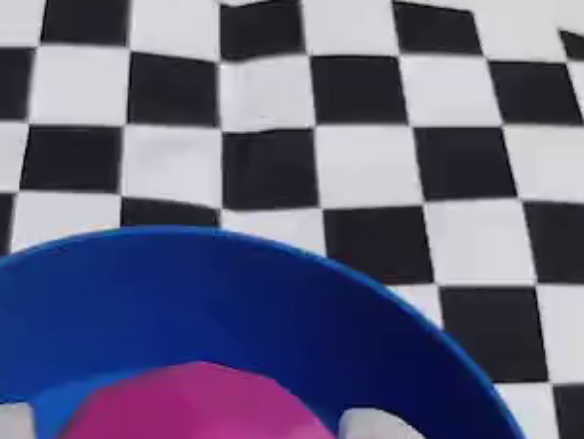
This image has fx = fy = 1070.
In this photo, of the surface at (349, 310) and the surface at (64, 12), the one closer to the camera is the surface at (349, 310).
Along the camera's viewing axis, the surface at (391, 105) is 226 mm out.
The camera is separated from the surface at (250, 55) by 234 mm.
Along the camera's viewing axis, the surface at (455, 387) is 147 mm out.
